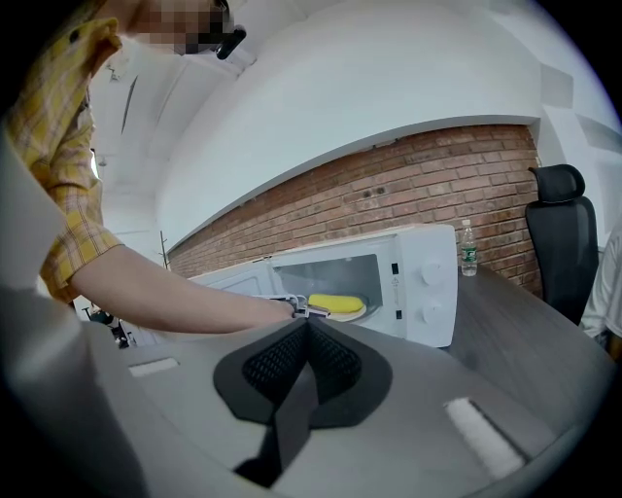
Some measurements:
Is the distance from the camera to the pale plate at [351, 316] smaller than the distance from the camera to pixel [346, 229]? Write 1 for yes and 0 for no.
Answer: 1
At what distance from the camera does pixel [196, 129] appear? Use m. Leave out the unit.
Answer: 1.225
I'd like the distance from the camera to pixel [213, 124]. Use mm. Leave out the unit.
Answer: 1042
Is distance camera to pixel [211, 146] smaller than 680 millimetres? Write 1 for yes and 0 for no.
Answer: 0
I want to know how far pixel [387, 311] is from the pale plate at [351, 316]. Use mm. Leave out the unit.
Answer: 100
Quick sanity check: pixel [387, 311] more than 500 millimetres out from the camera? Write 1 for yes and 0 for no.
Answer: 0
